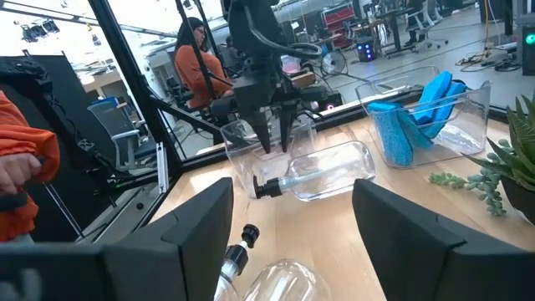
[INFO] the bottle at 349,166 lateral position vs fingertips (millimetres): 112 right
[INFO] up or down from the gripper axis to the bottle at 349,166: down
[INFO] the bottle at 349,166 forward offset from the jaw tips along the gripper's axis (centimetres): 26.8
